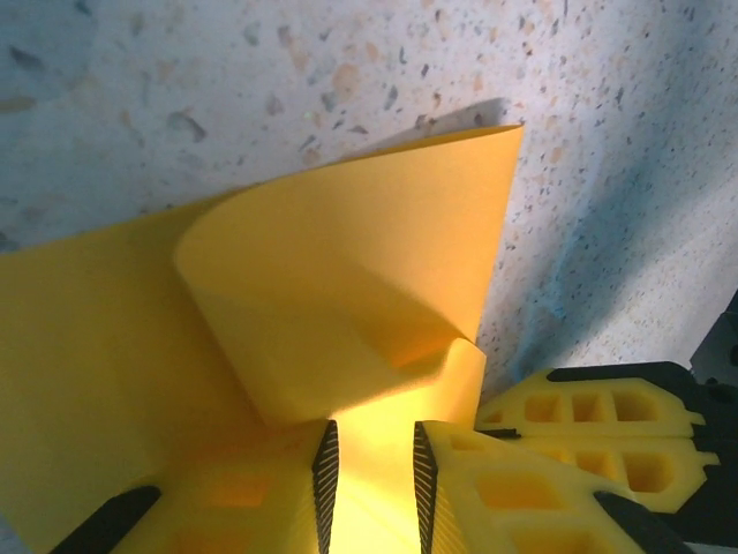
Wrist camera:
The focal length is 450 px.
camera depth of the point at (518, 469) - 68 mm.
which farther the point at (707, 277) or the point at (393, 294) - The point at (707, 277).
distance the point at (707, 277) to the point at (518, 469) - 320 mm.
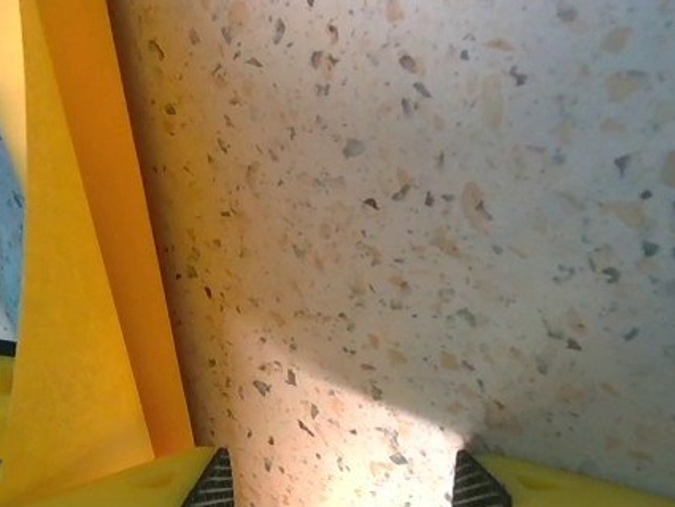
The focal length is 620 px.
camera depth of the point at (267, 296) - 110 mm.
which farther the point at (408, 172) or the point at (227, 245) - The point at (227, 245).
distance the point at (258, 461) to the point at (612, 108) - 98 mm.
